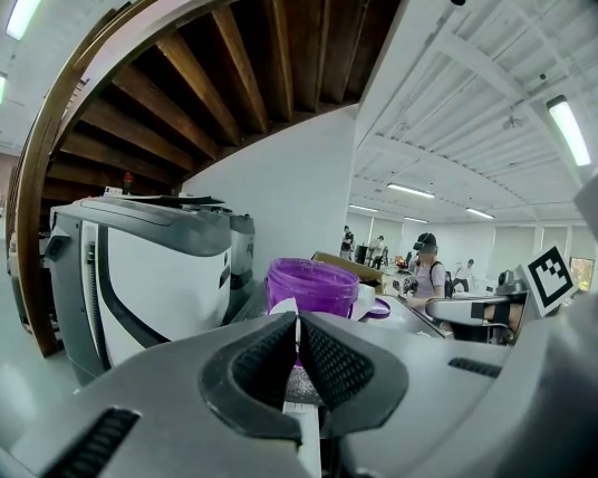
> Give me the depth of the point at 181,142. Answer in centimetres. Digits only.
108
> Give me the depth of the point at 167,290. Answer in centimetres. Digits only.
35
> Give me the depth of the point at 412,213. Answer in centimetres. Digits only.
425
> Give me the depth of the point at 282,141. Answer in centimetres. Digits only.
147
> Give me the depth of the point at 414,225. Answer in centimetres. Digits only.
471
> Give me the depth of the point at 365,277. Answer in centimetres. Digits only.
120
> How far back from the lens is the point at 388,164 (centimetres)? Digits only.
277
> For the log: distance between the point at 282,141 and the point at 414,225 (centimetres)? Digits only.
501
